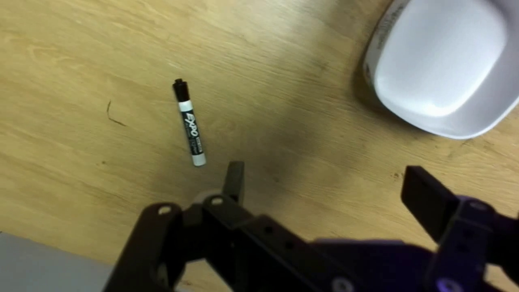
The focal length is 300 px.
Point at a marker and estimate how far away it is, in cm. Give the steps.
Position in the image: (181, 89)
Edges: (178, 79), (200, 165)
Size in pixels = sqrt((200 - 178)**2 + (165 - 79)**2) = 89 px
Physical size ~ 12.3 cm
Distance from the camera = focal length * physical size / size in pixels = 300 * 12.3 / 89 = 41.5 cm
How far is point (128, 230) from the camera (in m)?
0.49
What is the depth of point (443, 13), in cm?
36.0
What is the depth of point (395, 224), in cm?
48.1
